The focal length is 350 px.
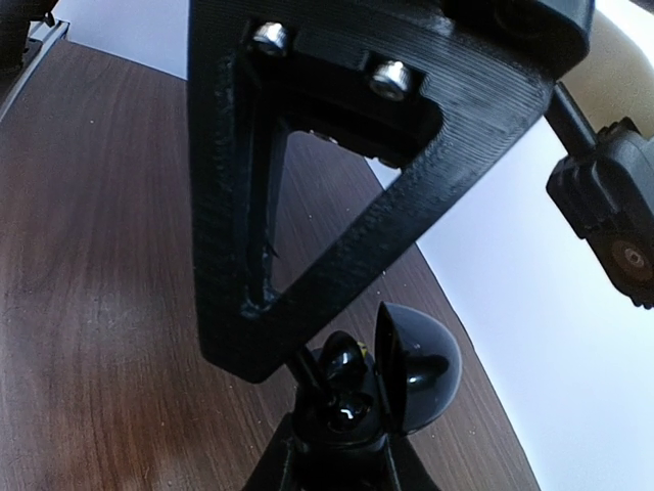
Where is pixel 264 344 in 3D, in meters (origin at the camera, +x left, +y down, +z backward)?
(0.013, 0.019, -0.064)

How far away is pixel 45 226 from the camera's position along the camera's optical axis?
0.701ft

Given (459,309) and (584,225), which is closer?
(584,225)

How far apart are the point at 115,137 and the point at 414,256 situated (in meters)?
0.529

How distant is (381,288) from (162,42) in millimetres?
538

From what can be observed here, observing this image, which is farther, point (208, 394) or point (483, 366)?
point (483, 366)

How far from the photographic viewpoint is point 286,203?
47.4cm

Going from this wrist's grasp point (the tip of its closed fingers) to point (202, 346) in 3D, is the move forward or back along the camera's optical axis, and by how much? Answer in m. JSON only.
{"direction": "back", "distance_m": 0.026}

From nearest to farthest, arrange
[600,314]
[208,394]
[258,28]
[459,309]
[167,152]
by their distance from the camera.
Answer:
1. [258,28]
2. [208,394]
3. [167,152]
4. [600,314]
5. [459,309]

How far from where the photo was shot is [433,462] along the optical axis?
1.070ft

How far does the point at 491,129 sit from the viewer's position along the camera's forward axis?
0.046m

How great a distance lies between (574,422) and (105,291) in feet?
2.223

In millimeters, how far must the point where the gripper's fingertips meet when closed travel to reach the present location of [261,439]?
181

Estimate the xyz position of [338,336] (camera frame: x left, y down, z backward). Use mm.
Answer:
(-2, 25, -91)

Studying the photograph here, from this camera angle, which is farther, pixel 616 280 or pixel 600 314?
pixel 600 314

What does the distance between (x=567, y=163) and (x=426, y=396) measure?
6.8 cm

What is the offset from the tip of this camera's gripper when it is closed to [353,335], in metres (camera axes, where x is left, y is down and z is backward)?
(-0.022, 0.050, -0.294)

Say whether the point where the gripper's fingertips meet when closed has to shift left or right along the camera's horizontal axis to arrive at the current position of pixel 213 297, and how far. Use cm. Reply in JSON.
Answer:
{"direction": "left", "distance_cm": 2.4}

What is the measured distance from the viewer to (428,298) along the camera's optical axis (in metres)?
0.573

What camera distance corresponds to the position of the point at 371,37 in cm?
4.5

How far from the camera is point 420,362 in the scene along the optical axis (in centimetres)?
7.5

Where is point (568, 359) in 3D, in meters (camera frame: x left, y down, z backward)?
(-0.400, 0.197, -0.469)

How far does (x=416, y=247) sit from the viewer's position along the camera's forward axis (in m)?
0.685

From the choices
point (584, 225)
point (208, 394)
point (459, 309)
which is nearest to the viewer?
point (584, 225)

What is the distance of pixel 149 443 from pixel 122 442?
0.063ft

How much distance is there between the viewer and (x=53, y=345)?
172 mm

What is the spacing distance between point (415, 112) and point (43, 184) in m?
0.324
